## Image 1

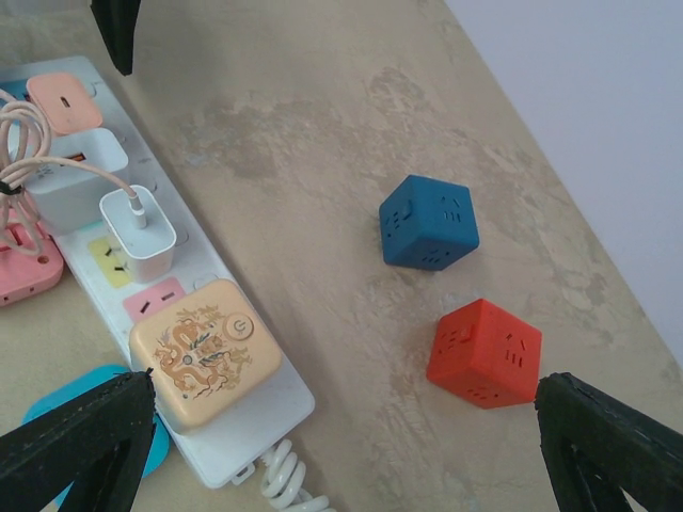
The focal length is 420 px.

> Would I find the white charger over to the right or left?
Left
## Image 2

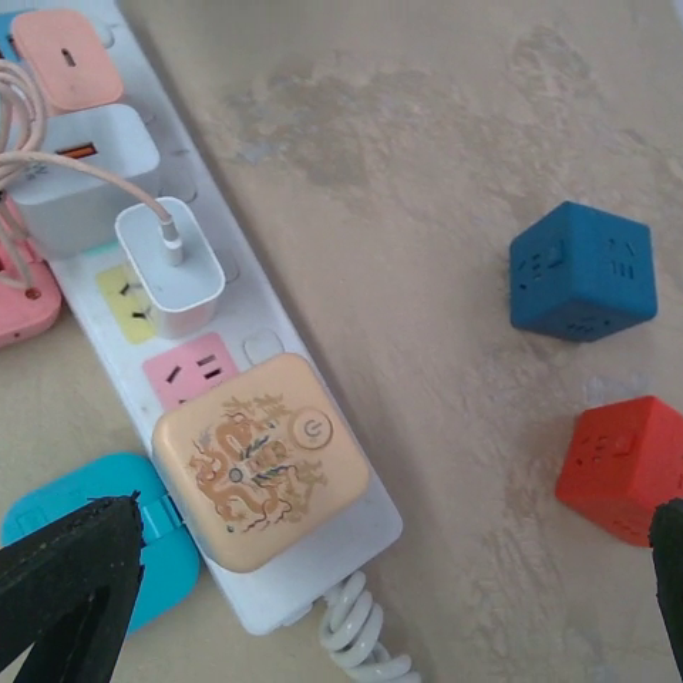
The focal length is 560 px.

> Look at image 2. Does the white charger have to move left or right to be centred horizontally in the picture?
Right
